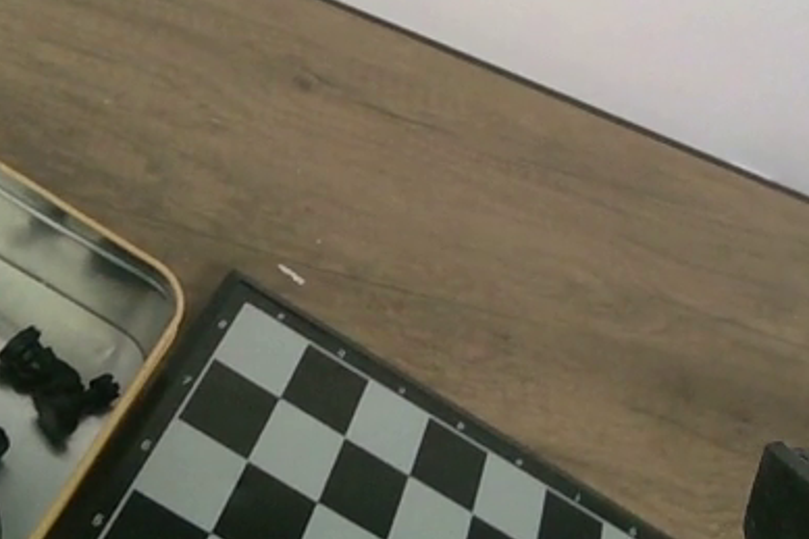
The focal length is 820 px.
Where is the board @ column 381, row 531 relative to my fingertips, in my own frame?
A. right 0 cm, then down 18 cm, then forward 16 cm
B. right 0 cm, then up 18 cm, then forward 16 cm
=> A.
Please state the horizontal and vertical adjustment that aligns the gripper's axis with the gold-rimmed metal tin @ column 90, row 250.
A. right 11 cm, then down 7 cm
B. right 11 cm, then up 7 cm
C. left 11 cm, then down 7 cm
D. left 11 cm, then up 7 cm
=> C.
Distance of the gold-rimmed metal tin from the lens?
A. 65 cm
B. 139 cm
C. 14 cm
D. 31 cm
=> D.
